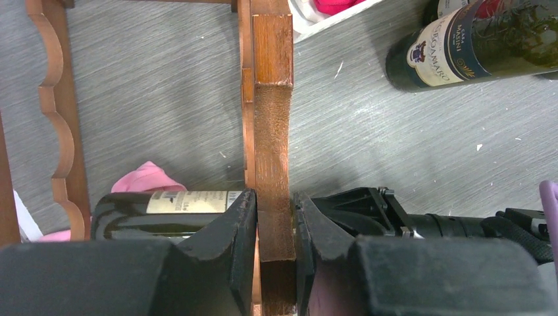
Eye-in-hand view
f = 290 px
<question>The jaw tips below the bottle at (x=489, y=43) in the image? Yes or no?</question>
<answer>Yes.</answer>
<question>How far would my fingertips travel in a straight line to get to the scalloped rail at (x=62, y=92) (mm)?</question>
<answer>296 mm.</answer>
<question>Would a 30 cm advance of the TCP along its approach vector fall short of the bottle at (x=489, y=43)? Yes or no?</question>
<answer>No</answer>
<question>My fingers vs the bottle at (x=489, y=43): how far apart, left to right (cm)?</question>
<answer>Estimate: 16.8 cm right.</answer>
